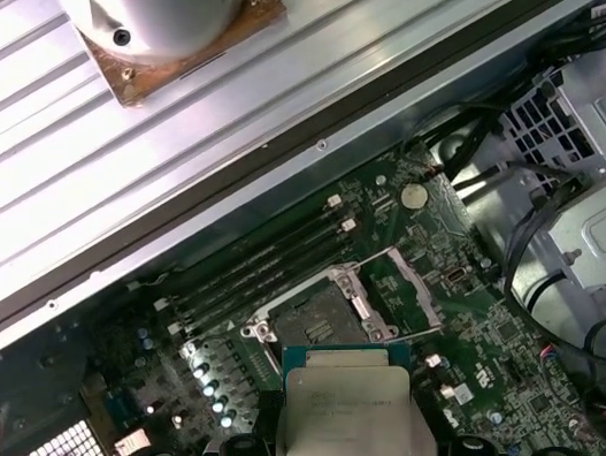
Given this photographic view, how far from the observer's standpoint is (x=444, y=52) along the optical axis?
200 mm

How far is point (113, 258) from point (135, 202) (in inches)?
7.52

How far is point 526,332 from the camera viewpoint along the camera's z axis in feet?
1.10

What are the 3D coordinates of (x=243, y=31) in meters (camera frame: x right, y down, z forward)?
(-0.049, -0.161, 0.376)

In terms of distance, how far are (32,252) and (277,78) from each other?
0.25 meters

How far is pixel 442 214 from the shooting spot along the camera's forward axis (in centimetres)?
34.4

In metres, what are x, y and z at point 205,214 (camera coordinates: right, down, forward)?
(-0.043, -0.006, 0.202)

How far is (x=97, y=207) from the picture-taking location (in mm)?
384

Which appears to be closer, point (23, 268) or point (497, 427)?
point (497, 427)

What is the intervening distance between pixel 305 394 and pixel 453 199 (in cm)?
23.6

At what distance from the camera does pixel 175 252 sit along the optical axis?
293 millimetres

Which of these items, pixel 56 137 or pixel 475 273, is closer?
pixel 475 273

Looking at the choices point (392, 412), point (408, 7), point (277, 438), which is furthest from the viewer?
point (408, 7)

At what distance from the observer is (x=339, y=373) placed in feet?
0.51

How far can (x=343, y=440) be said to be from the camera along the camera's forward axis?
0.15 metres

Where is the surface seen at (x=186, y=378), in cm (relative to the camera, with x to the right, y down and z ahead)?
(-8.7, 11.3, 34.5)

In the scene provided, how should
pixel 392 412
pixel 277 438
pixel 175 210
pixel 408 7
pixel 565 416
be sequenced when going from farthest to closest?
pixel 408 7
pixel 565 416
pixel 175 210
pixel 392 412
pixel 277 438

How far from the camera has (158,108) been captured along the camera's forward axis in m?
0.39

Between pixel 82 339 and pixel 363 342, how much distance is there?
7.67 inches

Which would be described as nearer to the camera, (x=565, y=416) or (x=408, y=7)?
(x=565, y=416)

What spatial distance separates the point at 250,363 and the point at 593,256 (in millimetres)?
241

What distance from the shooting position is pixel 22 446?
0.825 feet

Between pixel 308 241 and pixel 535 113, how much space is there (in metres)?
0.18
